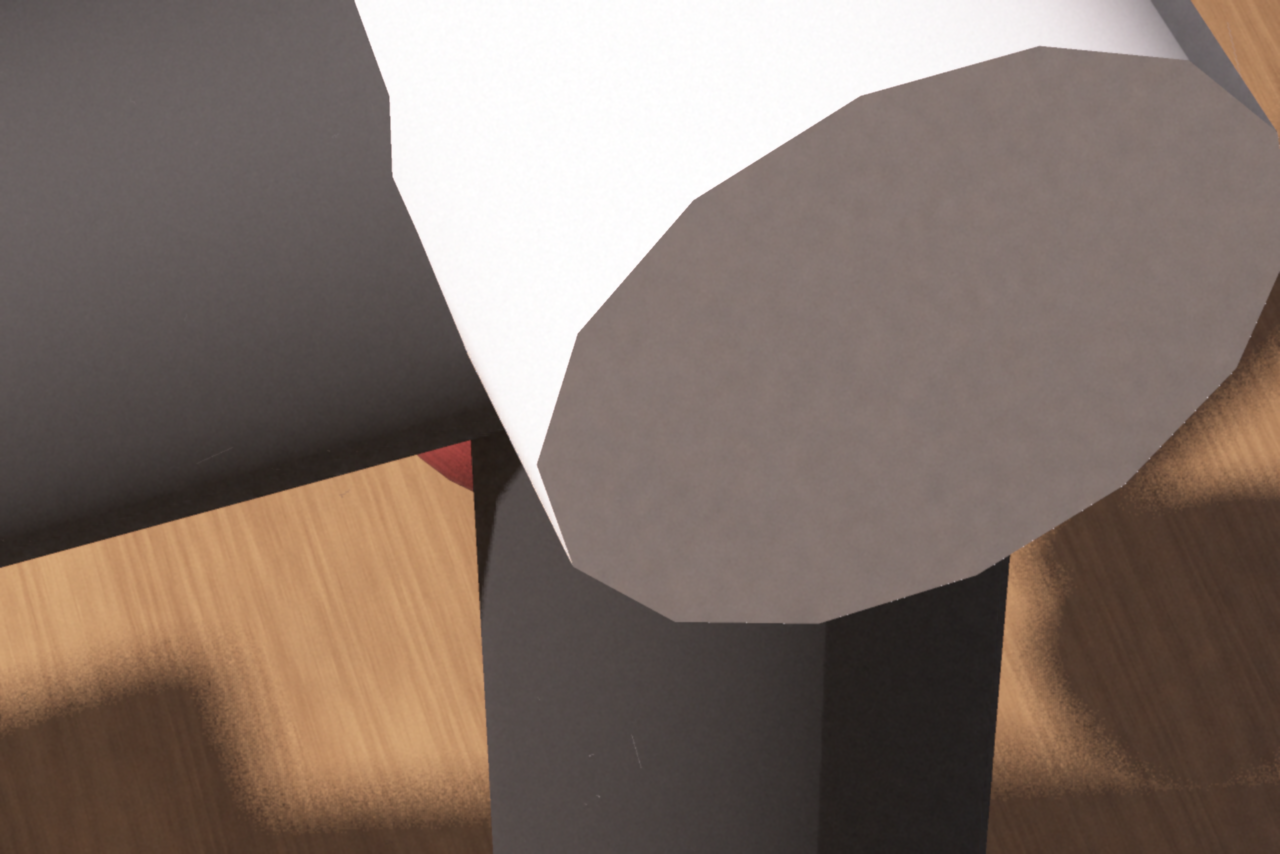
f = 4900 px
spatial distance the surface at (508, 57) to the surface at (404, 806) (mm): 564
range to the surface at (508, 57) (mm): 550
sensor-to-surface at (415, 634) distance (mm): 1130
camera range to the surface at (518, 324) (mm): 548
